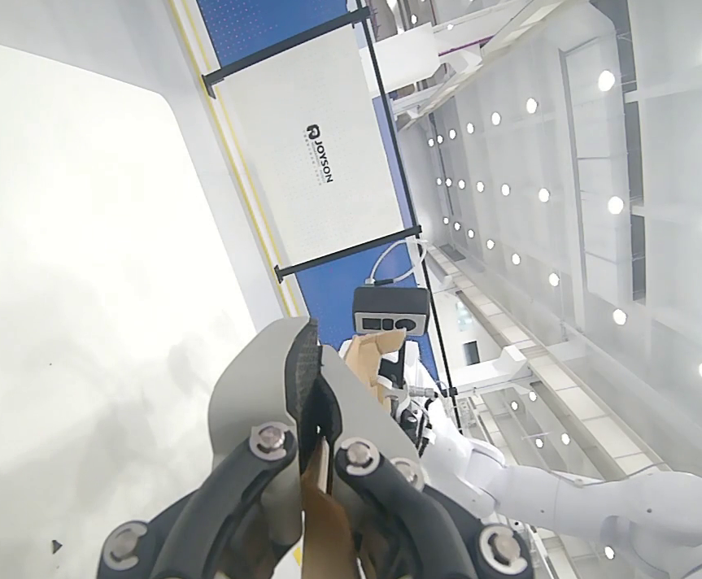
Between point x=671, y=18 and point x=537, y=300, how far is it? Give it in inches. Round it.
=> 152 in
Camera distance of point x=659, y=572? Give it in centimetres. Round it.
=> 45 cm
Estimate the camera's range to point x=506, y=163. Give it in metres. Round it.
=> 6.76 m
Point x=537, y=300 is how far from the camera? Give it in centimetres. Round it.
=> 663 cm
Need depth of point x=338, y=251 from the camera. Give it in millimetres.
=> 3147 mm
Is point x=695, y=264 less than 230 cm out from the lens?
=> No
